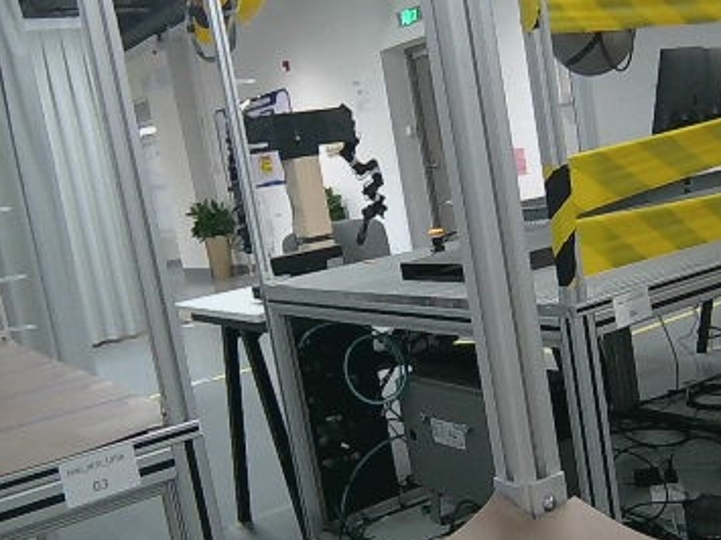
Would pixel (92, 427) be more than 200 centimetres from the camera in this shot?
no

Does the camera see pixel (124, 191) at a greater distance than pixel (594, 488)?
no

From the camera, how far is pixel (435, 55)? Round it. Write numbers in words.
fifty-four centimetres

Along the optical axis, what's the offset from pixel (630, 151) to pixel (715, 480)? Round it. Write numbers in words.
eighty-nine centimetres

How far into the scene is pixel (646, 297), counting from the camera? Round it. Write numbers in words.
one hundred forty-nine centimetres

